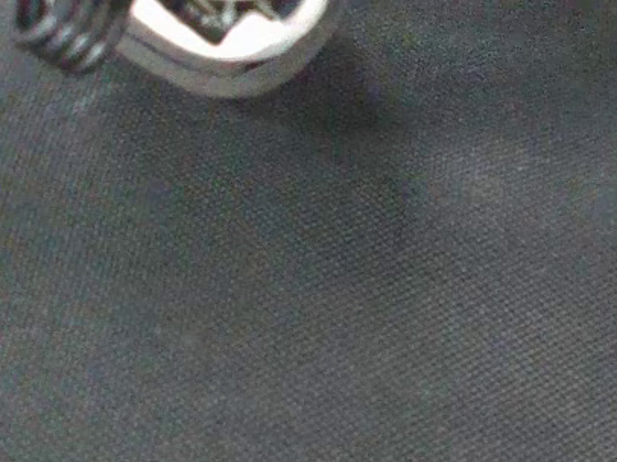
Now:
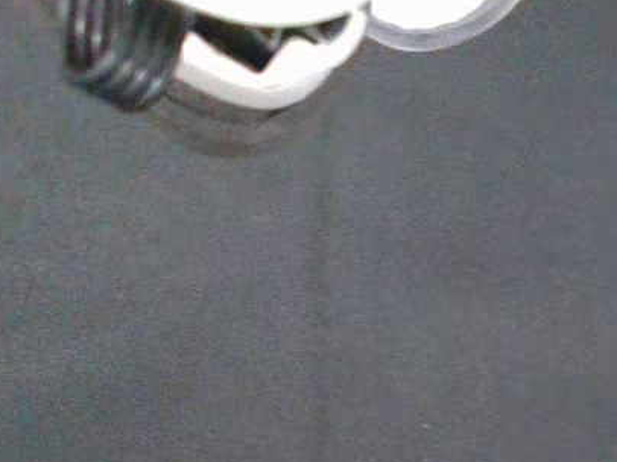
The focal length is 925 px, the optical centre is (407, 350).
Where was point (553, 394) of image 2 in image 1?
out of view
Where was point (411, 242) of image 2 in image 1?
out of view
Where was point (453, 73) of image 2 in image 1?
out of view
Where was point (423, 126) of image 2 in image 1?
out of view
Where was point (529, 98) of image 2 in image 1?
out of view
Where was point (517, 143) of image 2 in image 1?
out of view
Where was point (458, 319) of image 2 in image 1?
out of view
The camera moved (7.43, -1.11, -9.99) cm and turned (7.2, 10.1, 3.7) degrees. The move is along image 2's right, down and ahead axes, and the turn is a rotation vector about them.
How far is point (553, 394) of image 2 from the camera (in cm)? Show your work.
In image 1: out of view, so can't triangulate
Depth: about 26.3 cm
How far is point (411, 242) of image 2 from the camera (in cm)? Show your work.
In image 1: out of view, so can't triangulate
Depth: about 27.9 cm
